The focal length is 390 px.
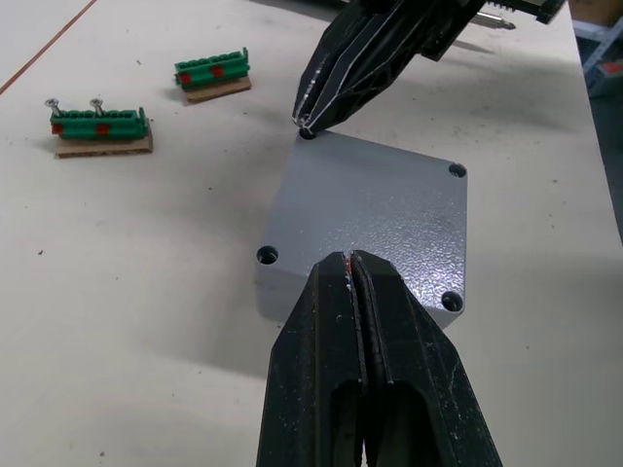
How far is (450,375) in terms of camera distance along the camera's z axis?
2.39 inches

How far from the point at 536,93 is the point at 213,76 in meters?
0.240

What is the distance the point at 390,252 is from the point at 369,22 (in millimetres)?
88

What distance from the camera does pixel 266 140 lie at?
23.1 cm

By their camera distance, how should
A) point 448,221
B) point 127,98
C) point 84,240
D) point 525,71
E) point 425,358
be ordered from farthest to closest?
1. point 525,71
2. point 127,98
3. point 84,240
4. point 448,221
5. point 425,358

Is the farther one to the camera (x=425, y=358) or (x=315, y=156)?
(x=315, y=156)

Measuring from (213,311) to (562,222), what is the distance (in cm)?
20.5

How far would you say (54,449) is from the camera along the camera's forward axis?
5.49 inches

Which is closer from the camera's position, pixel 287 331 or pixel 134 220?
pixel 287 331

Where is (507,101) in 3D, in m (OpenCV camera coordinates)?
(0.145, -0.096, 0.281)

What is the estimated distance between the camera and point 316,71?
0.496 feet

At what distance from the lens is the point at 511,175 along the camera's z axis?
241 millimetres

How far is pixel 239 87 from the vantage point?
24.9cm

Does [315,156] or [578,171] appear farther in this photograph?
[578,171]

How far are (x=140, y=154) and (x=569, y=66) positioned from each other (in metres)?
0.343

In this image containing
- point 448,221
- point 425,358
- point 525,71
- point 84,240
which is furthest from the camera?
point 525,71

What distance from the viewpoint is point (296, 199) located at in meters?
0.144

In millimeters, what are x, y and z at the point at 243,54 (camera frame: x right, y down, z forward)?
(-44, -114, 247)

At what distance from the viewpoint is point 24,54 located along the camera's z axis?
24.9cm

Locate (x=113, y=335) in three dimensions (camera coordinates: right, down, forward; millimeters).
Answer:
(-85, 44, 162)

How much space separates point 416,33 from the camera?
0.150m

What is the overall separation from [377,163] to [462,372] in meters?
0.103

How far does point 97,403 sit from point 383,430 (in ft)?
0.438
